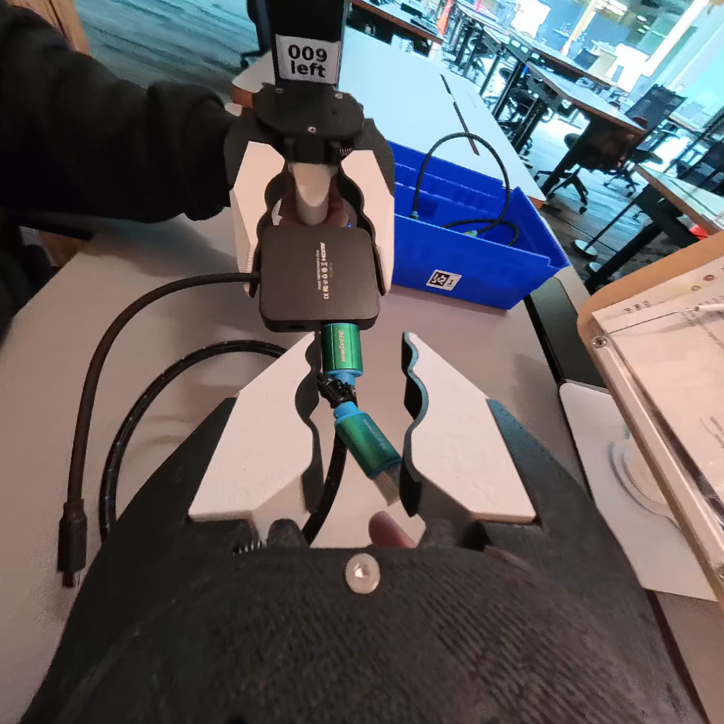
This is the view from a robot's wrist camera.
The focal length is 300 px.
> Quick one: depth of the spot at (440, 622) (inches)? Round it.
2 inches, roughly.
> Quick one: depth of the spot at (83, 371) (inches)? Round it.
10 inches, roughly.
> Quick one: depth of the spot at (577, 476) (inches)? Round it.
13 inches, roughly.
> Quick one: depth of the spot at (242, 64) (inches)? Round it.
108 inches, roughly.
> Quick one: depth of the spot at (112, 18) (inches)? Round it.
99 inches, roughly.
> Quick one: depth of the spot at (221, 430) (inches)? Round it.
3 inches, roughly.
